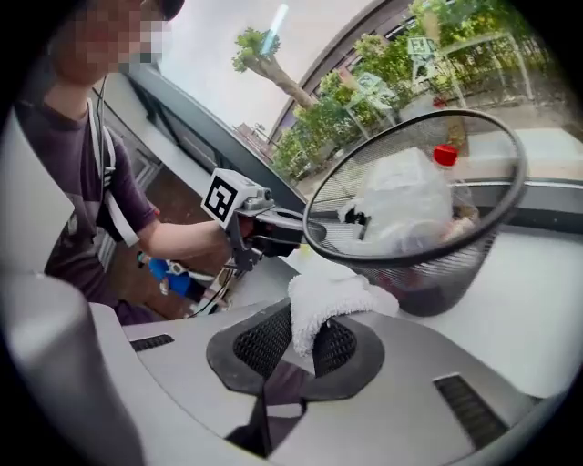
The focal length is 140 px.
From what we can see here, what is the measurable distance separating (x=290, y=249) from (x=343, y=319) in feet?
0.525

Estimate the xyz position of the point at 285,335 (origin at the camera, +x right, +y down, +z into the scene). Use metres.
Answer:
(-0.007, 0.078, 0.089)

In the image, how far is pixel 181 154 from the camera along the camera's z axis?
3.445 ft

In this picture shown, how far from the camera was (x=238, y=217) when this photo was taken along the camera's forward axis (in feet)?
0.591

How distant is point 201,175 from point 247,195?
140.0 centimetres

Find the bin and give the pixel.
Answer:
(437, 278)

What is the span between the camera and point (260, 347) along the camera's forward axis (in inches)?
2.72

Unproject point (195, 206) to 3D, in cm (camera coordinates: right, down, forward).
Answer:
(-163.0, -41.2, 193.7)

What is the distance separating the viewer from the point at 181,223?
73.76 inches

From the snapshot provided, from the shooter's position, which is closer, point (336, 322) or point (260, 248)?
point (336, 322)

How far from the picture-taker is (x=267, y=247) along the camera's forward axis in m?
0.216

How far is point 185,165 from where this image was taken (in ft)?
3.552

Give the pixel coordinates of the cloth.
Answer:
[327,301]

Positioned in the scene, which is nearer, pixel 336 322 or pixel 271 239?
pixel 336 322

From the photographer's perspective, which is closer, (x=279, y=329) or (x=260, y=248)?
(x=279, y=329)

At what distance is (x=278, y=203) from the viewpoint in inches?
26.99

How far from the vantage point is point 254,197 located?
0.688 ft

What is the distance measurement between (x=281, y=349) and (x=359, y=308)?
6.4cm

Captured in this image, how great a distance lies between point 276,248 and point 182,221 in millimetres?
2457
